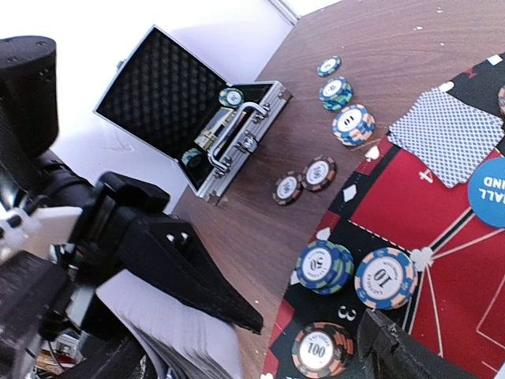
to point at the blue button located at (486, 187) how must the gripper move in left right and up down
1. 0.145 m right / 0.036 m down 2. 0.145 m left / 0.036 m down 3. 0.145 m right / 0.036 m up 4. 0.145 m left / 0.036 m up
3.
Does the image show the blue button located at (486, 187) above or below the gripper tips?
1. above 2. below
1.
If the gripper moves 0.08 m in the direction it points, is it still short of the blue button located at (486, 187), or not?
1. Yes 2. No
2.
